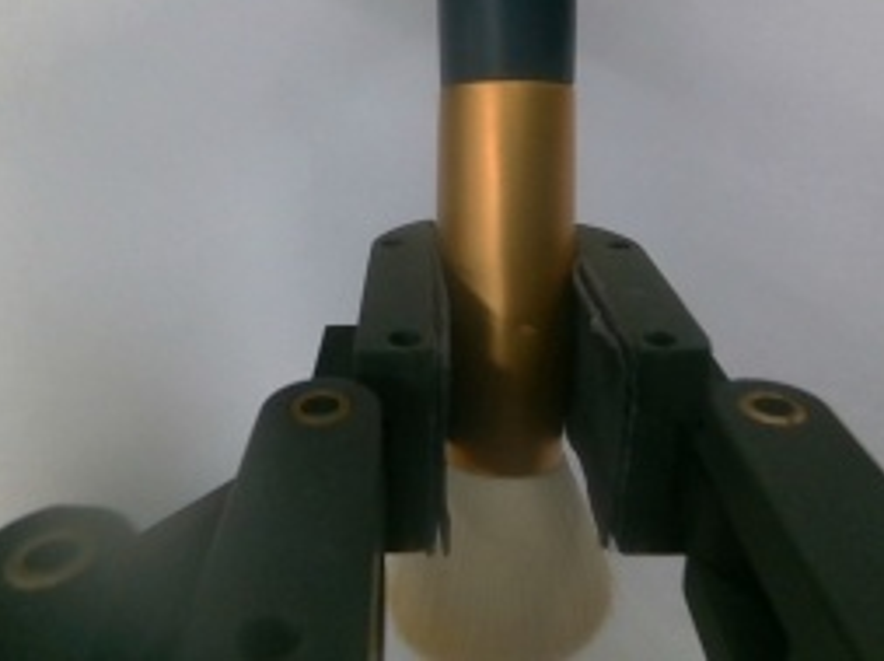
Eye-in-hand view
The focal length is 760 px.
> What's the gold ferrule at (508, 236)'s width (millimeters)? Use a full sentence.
The breadth of the gold ferrule at (508, 236) is about 12 mm.
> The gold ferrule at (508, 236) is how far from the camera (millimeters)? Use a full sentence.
Relative to the camera, the gold ferrule at (508, 236) sits at a depth of 75 mm.
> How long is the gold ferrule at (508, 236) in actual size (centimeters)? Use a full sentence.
The longest measurement of the gold ferrule at (508, 236) is around 4 cm.
